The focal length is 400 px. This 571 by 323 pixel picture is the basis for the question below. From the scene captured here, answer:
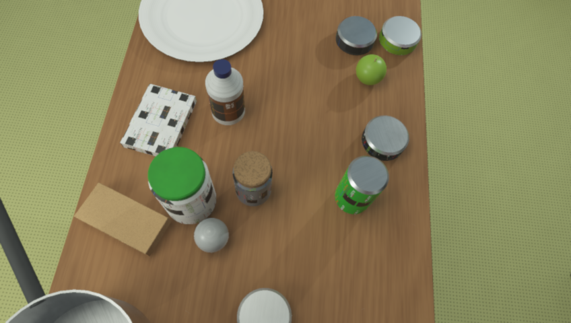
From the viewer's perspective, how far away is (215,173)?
2.408ft

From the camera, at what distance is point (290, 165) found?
749mm

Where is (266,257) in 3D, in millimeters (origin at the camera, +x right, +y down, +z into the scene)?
(-33, 165, 680)

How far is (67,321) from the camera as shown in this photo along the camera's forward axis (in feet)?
2.032

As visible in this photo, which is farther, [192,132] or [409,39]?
[409,39]

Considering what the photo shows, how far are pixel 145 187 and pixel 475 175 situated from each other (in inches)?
55.92

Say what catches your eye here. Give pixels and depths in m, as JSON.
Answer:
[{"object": "box", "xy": [159, 120], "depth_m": 0.747}, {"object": "jar", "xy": [252, 178], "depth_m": 0.617}, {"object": "can", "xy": [400, 36], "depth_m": 0.843}, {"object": "ball", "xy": [211, 235], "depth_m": 0.633}]

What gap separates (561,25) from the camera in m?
2.031

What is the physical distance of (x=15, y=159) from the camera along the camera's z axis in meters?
1.574

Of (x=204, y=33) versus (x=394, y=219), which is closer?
(x=394, y=219)

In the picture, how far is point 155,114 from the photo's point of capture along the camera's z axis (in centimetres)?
75.2

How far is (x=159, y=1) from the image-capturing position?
87.1 cm

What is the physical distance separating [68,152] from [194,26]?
103.9 centimetres

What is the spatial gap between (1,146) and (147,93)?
1204 mm

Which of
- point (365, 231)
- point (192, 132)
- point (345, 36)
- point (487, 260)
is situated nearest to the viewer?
point (365, 231)

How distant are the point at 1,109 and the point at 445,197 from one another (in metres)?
1.881

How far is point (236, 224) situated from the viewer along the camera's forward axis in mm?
699

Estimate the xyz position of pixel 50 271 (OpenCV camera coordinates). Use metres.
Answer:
(-0.843, 0.395, 1.419)
